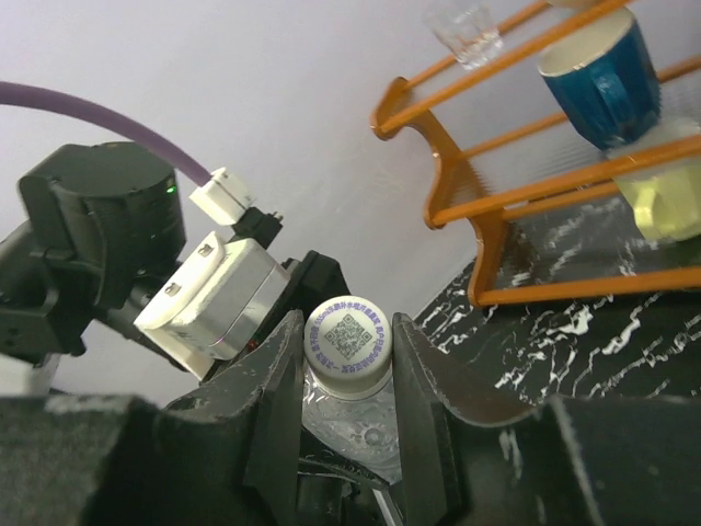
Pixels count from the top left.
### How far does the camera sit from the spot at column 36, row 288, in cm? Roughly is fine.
24

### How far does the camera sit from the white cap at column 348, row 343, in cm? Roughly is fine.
13

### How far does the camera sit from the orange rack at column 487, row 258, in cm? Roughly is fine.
66

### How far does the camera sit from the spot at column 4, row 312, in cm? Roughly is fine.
23

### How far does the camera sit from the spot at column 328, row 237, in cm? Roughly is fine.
71

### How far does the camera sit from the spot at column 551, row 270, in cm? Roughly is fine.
59

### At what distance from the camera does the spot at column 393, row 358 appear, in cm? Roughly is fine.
10

